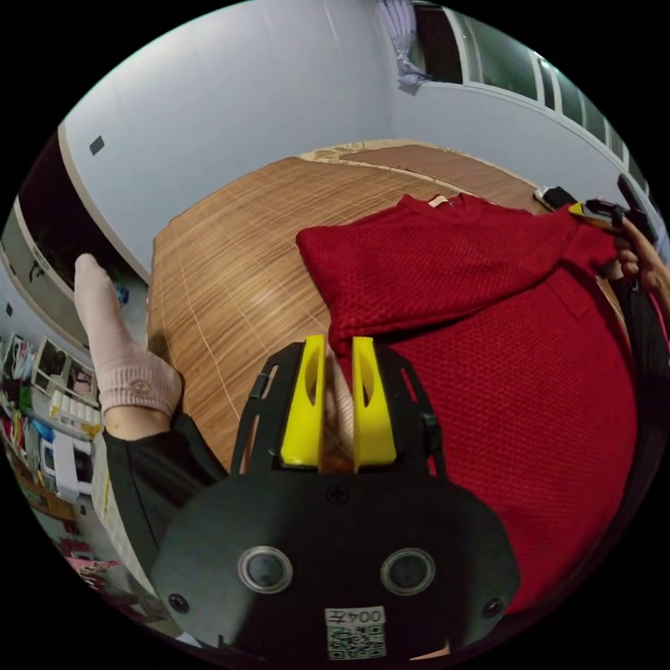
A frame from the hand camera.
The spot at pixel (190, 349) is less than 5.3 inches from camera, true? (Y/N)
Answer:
N
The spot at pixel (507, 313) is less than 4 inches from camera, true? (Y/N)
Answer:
N
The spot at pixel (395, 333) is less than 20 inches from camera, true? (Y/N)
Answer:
Y
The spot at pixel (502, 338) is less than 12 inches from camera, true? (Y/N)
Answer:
Y
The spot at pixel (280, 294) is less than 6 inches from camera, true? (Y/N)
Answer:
N
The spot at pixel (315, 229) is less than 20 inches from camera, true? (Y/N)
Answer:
Y
